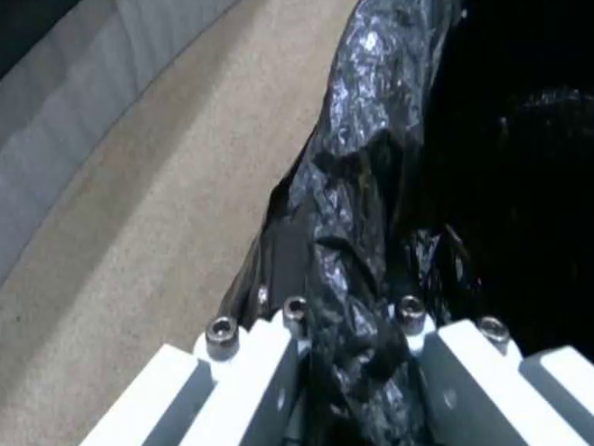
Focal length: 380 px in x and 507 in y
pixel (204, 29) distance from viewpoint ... 65.7 cm
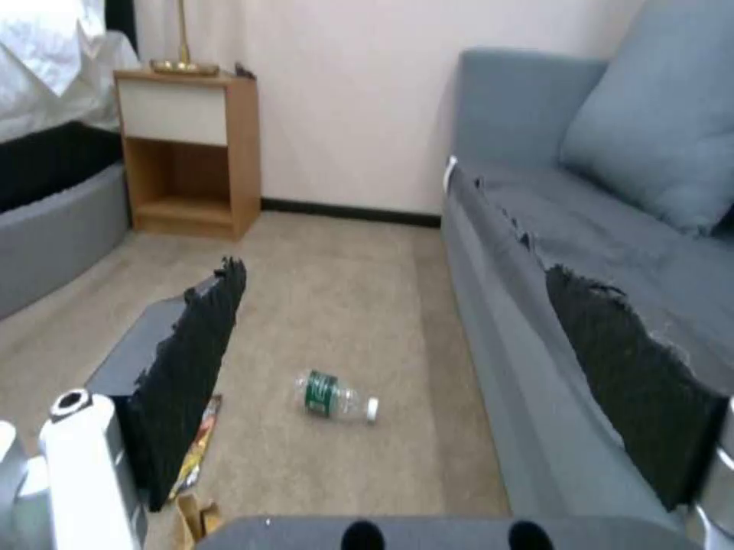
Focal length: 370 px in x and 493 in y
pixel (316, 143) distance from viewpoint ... 160.0 cm
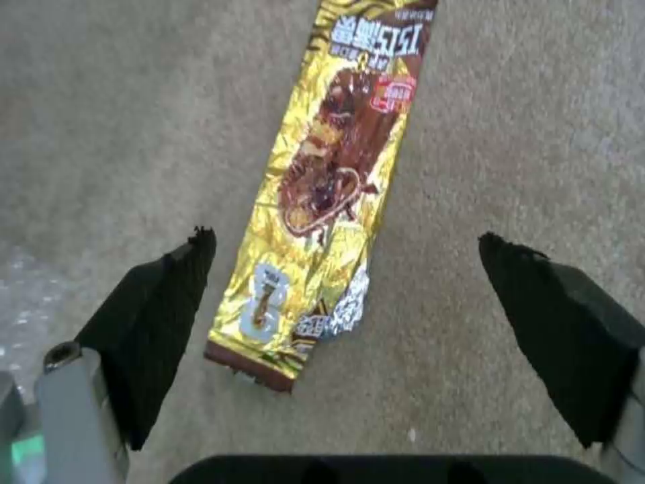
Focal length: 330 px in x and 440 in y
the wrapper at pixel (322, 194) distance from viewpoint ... 18.7 cm
